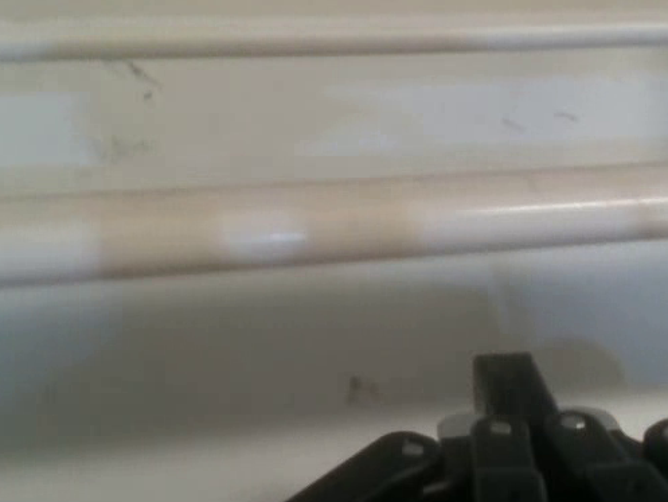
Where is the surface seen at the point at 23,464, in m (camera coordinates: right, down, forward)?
(-0.101, 0.070, 0.271)

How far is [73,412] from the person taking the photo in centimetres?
27.9

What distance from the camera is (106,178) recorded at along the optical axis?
1.022 feet

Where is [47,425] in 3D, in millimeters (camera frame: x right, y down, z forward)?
(-96, 59, 276)

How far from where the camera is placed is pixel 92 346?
0.948 feet

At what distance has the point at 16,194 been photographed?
30.4cm

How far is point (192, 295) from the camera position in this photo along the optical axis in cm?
30.0

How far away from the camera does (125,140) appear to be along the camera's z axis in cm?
31.9

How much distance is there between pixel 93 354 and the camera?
28.8 centimetres

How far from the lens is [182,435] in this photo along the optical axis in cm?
27.9

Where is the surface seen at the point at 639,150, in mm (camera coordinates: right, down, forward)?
(131, -43, 348)

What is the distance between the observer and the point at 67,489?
0.269m
